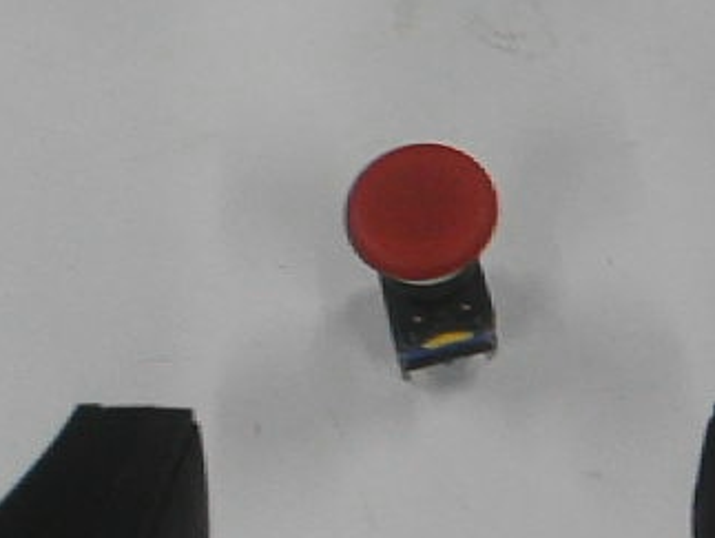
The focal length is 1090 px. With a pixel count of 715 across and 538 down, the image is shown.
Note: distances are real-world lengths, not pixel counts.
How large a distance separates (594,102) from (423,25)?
68 mm

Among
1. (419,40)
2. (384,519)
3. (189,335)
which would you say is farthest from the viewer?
(419,40)

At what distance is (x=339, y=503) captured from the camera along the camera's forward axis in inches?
12.47

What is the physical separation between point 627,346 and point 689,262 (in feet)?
0.119

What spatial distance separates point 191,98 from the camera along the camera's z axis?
38.3 centimetres

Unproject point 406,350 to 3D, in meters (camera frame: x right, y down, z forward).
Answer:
(0.013, 0.022, 0.299)

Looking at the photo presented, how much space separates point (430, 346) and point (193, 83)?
5.76 inches

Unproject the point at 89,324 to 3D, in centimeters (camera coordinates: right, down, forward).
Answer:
(-8.2, 1.7, 35.0)

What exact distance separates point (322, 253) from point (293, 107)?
5.8 cm

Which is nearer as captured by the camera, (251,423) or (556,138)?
(251,423)

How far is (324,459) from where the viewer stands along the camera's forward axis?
323mm

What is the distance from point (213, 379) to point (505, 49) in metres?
0.153

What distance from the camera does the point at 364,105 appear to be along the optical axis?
14.83 inches

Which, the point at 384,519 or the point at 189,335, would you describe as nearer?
the point at 384,519

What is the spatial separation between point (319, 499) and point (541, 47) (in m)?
0.174

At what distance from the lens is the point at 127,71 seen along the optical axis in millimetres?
390

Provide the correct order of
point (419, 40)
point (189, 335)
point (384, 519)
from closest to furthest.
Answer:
point (384, 519), point (189, 335), point (419, 40)

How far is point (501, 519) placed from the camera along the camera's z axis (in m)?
0.310

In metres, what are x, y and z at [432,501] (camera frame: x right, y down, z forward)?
(0.022, 0.066, 0.314)

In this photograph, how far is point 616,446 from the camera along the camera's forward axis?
1.036 feet

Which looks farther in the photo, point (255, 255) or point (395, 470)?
point (255, 255)

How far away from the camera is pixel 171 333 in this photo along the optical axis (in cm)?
34.6

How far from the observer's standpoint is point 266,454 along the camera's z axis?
1.068 ft
